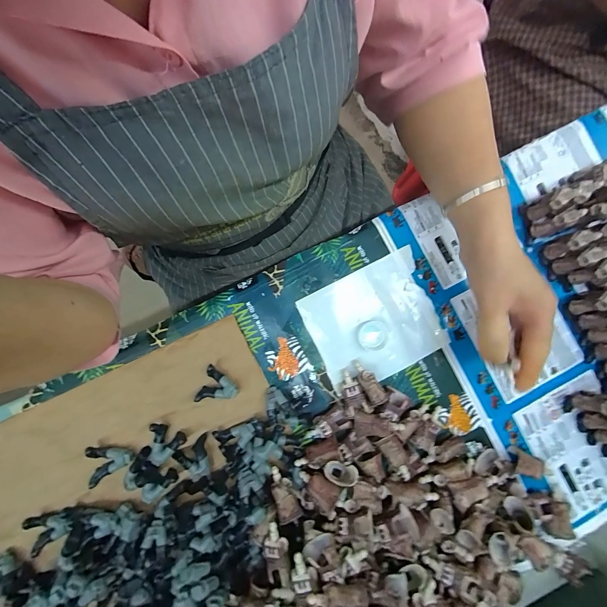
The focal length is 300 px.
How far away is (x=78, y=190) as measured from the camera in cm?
18.8

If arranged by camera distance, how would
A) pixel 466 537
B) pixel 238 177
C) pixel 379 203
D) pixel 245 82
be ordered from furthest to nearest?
pixel 379 203, pixel 466 537, pixel 238 177, pixel 245 82

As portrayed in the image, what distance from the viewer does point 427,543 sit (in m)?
0.281

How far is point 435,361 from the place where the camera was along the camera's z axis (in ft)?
1.105

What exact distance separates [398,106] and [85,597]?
56.7cm

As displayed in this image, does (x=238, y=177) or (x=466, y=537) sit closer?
(x=238, y=177)

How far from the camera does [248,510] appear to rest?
0.287 meters

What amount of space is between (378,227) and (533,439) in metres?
0.297

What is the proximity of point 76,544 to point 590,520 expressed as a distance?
1.773ft

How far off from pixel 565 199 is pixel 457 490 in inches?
12.51

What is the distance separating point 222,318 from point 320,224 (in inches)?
7.25

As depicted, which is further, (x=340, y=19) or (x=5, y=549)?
(x=5, y=549)

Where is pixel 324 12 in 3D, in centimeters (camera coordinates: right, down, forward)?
(1.3, -17.7, 18.1)

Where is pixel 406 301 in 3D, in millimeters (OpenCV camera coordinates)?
(118, -2, 340)

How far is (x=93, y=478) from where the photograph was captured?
0.296m

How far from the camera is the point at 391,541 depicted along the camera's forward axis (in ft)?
0.890

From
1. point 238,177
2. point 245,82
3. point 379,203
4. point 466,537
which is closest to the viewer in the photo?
point 245,82

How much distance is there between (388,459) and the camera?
1.011ft

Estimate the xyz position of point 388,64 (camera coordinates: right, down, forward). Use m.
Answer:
(0.078, -0.219, 0.272)

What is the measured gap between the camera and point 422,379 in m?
0.335

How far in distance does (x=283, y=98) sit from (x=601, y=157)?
0.408 metres

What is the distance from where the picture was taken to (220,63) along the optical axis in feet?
0.564

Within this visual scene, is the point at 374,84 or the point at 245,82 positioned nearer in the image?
the point at 245,82
